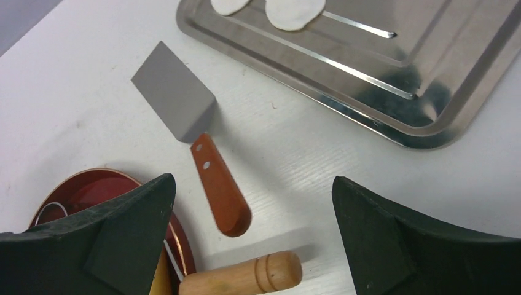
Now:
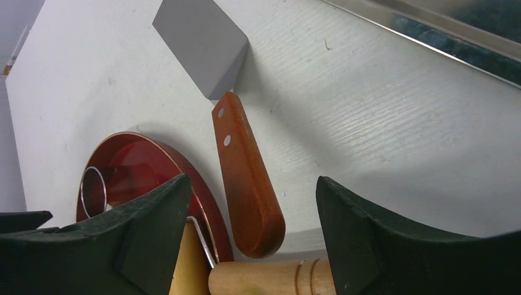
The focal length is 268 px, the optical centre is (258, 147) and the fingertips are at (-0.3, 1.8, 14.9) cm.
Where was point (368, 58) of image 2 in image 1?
[300, 114]
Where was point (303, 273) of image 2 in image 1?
[260, 262]
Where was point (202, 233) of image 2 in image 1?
[173, 253]
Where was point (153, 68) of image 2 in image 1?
[128, 115]
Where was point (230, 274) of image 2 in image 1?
[199, 279]
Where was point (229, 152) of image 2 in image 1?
[208, 173]
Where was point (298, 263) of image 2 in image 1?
[256, 258]
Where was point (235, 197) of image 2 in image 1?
[216, 199]
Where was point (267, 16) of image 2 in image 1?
[230, 83]
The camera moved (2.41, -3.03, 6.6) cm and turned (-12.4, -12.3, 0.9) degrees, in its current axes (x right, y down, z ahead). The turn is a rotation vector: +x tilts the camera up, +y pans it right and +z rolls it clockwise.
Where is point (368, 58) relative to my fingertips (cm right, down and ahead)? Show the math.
In image 1: (300, 114)
Lens distortion: small, but the point shifts too little to triangulate reliably
Depth by eye ≈ 17.7 cm
Right of the camera = (x − centre x) × depth / focal length = (368 − 258) × 17.7 / 268 = 7.3 cm
Down from the camera = (y − centre y) × depth / focal length = (58 − 147) × 17.7 / 268 = -5.9 cm
Offset = (right, down, depth) − fingertips = (7.3, -5.9, 17.7) − (-0.3, 1.8, 14.9) = (7.6, -7.7, 2.8) cm
Between the fingers? no
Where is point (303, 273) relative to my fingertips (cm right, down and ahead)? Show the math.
In image 1: (260, 262)
Lens distortion: small
With the camera's turn undone = (260, 262) rotated by (12.4, 12.3, -0.9) degrees = (318, 200)
Parallax in y = 200 − 273 = -73 px
Pixels from centre = 200 − 147 = 53 px
Depth = (focal length × move down − pixels from centre × move ahead) / parallax = (268 × (-3.03) − 53 × 6.6) / (-73) = (-812.04 − 349.8) / (-73) = -1161.84 / (-73) = 15.9 cm
Right of the camera = (x − centre x) × depth / focal length = (303 − 258) × 15.9 / 268 = 2.7 cm
Down from the camera = (y − centre y) × depth / focal length = (273 − 147) × 15.9 / 268 = 7.5 cm
Offset = (right, down, depth) − fingertips = (2.7, 7.5, 15.9) − (-0.3, 1.8, 14.9) = (3.0, 5.7, 1.0) cm
Between the fingers? no
